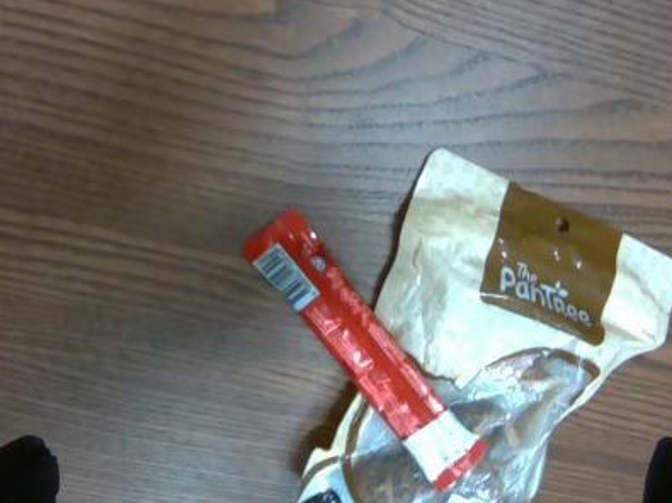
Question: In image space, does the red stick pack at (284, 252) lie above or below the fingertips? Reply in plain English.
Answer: The red stick pack at (284, 252) appears above the fingertips in the image.

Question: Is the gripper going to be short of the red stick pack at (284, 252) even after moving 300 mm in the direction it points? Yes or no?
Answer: no

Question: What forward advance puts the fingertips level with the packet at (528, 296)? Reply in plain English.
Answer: The forward distance from the fingertips along the approach axis to the packet at (528, 296) is 16 cm.

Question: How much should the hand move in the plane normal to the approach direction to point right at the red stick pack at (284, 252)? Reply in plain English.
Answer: The alignment correction needed for the red stick pack at (284, 252) in the gripper frame is 3 cm left and 4 cm down.

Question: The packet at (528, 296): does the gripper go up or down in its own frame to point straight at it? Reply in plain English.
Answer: To aim directly at the packet at (528, 296), the end effector must shift, in its own frame, down.

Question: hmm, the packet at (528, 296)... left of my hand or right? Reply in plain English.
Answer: To reach the packet at (528, 296), the hand has to go right.

